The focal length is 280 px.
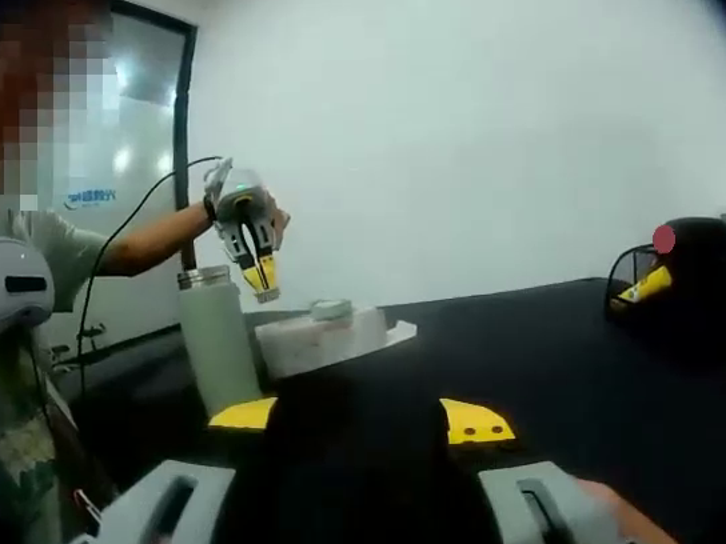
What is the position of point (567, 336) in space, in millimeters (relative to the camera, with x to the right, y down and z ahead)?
(273, 86, 296)

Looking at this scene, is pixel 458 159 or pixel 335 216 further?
pixel 335 216

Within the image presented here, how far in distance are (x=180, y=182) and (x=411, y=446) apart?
1.222m

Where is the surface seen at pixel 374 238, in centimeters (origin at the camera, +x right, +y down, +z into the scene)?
(2.9, -8.8, 72.5)

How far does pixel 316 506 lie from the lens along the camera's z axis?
0.135m

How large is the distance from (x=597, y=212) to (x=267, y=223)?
0.717 meters

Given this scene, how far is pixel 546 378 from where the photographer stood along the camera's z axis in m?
0.227

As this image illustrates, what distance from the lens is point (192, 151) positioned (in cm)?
94.9

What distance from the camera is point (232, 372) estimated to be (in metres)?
0.212

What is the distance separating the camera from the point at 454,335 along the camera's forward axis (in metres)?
0.414

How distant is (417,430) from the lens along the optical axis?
0.209 metres

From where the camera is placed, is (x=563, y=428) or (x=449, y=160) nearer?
(x=563, y=428)

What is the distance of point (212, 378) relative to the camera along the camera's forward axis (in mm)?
204

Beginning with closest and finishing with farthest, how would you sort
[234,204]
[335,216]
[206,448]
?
1. [206,448]
2. [234,204]
3. [335,216]

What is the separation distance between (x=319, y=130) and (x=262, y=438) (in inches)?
31.91

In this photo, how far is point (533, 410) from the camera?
18.8cm

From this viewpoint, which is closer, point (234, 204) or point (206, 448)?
point (206, 448)

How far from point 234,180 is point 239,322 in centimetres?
20.3

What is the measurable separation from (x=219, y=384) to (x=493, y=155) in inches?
27.04

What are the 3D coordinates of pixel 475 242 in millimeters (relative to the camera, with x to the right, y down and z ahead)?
(268, -72, 632)

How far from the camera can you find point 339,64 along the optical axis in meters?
0.676

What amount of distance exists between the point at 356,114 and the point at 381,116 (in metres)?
0.071

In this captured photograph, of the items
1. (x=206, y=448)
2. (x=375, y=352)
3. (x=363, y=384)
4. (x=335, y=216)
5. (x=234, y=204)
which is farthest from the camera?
(x=335, y=216)
